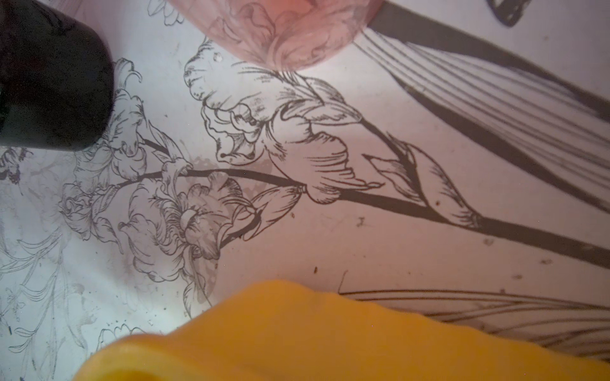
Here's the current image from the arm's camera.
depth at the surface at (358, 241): 0.094 m
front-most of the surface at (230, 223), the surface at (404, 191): The surface at (404, 191)
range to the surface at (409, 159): 0.086 m
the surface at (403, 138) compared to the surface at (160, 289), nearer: The surface at (403, 138)
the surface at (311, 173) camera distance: 0.101 m
